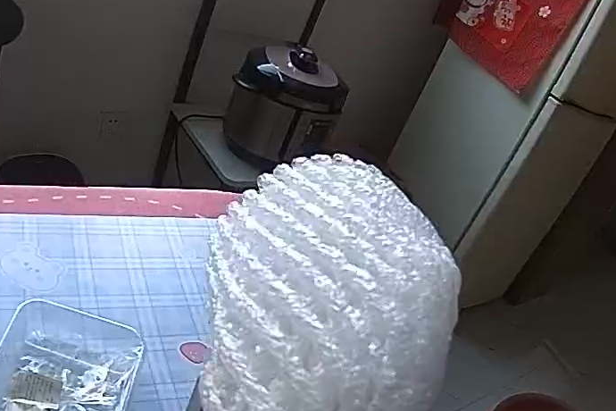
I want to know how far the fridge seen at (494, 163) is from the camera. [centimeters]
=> 158.7 cm
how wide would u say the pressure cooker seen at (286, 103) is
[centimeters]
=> 26.1 cm
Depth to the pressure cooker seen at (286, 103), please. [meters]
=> 1.246 m
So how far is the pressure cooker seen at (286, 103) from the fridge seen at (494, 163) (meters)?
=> 0.708 m
